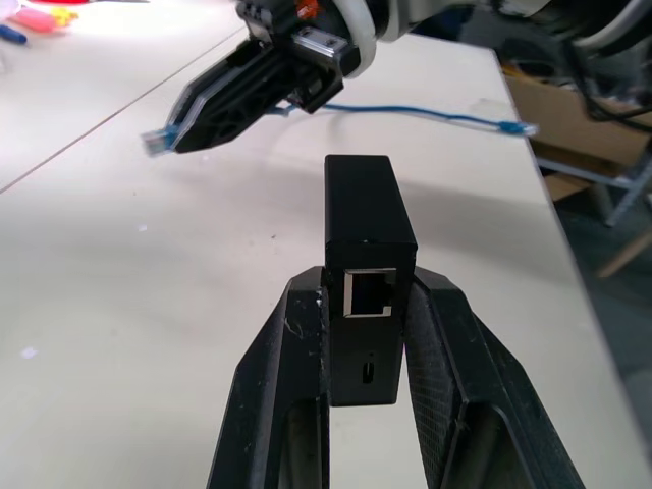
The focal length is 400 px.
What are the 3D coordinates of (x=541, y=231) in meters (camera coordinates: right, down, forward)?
(0.163, -0.011, 0.303)

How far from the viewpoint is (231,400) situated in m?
0.062

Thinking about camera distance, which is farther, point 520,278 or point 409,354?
point 520,278

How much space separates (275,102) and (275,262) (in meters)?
0.093

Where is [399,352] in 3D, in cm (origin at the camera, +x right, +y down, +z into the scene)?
(1.8, 2.6, 9.7)

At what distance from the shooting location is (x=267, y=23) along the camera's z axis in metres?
0.184

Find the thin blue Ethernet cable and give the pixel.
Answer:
[408,110]

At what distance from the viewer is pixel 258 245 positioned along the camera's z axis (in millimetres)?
254

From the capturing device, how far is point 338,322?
0.093 meters

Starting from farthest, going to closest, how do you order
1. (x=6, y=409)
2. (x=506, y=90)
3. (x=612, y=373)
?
1. (x=506, y=90)
2. (x=612, y=373)
3. (x=6, y=409)

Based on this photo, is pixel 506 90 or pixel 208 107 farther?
pixel 506 90

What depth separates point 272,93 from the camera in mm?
201

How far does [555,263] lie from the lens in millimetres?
280

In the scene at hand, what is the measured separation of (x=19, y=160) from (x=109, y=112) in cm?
9.0

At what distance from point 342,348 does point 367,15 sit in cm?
16.1

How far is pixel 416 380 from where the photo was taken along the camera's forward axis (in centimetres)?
8.3

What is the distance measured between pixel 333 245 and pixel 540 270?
0.236m

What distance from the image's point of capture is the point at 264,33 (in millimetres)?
192
